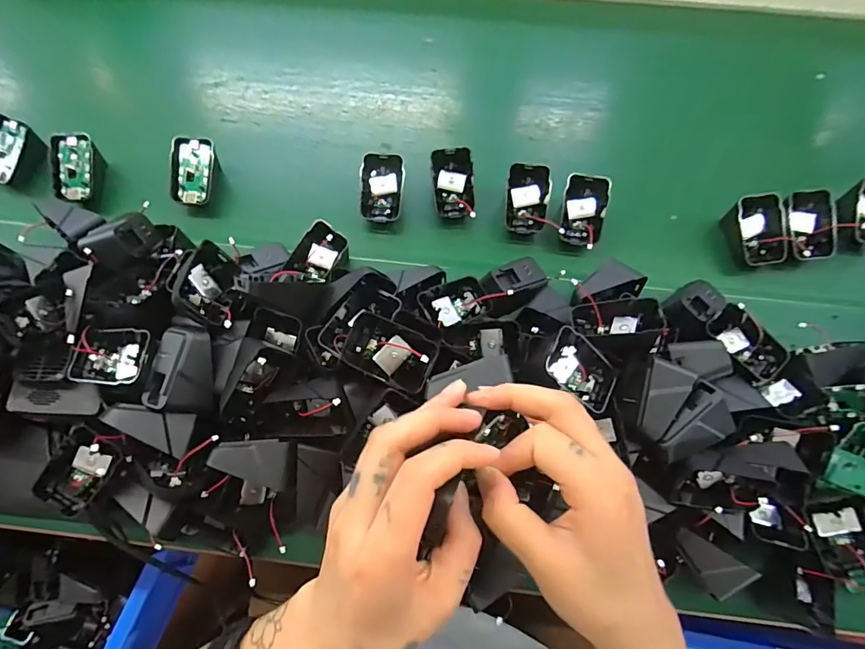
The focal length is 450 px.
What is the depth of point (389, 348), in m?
0.33
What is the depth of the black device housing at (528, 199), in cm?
47.8
